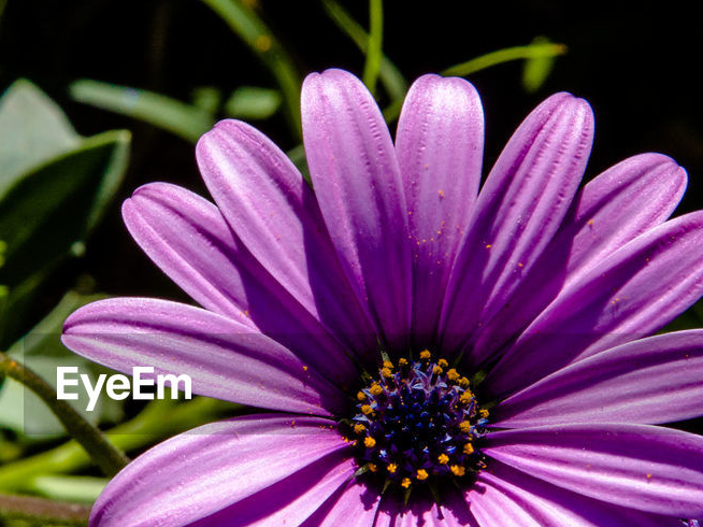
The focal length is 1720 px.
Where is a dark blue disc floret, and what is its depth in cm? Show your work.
Location: (416, 424)
Opposite edges: (356, 411), (481, 436)
Size in the image = √((481 - 356)² + (436 - 411)²) = 127 px
True size ≈ 1.2 cm
Depth = focal length × true size / size in the image = 1720 × 1.2 / 127 = 16.3 cm
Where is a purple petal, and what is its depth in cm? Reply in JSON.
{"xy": [643, 468], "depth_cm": 14.8}
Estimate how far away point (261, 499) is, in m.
0.15
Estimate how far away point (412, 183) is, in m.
0.16
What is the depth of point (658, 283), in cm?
15.1
